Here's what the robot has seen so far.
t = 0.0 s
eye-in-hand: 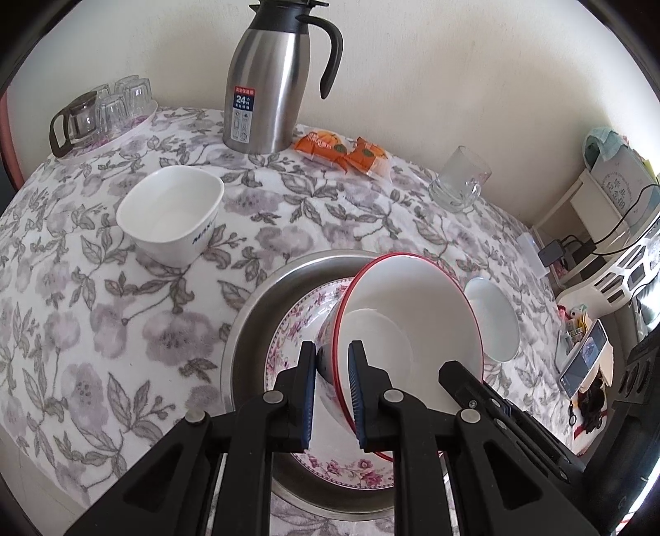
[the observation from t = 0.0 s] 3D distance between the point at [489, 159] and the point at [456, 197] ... 23.5 cm
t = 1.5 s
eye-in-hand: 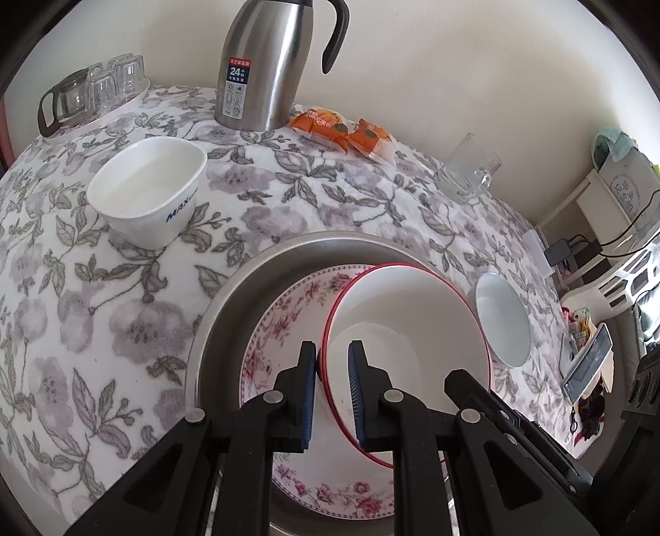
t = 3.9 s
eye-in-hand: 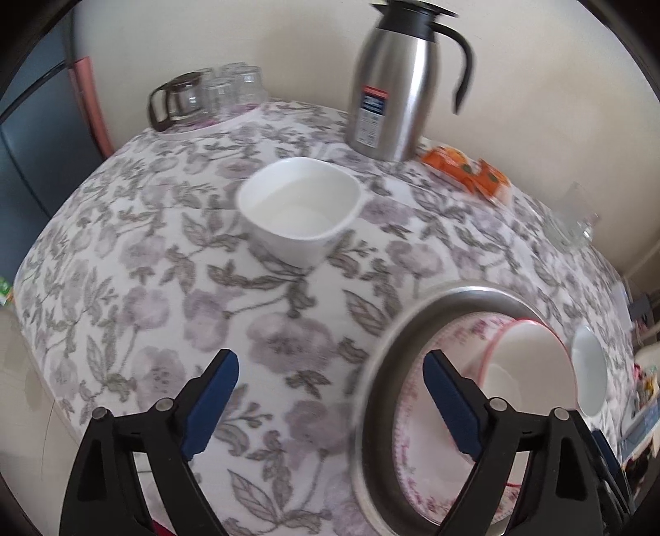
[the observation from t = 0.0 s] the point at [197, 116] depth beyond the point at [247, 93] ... 12.1 cm
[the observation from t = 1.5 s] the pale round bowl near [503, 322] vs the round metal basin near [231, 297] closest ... the round metal basin
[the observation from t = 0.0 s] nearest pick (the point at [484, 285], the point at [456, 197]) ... the point at [484, 285]
